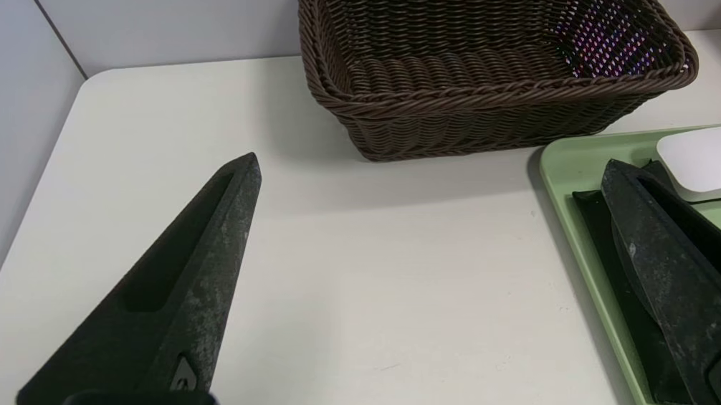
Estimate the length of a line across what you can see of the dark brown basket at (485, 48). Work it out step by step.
True span ≈ 29.7 cm
Opposite edges: (303, 62), (680, 31)
Span in pixels = √((680 - 303)² + (62 - 31)²) = 378 px
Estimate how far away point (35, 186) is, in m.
0.393
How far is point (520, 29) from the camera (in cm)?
48.9
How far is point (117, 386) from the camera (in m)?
0.060
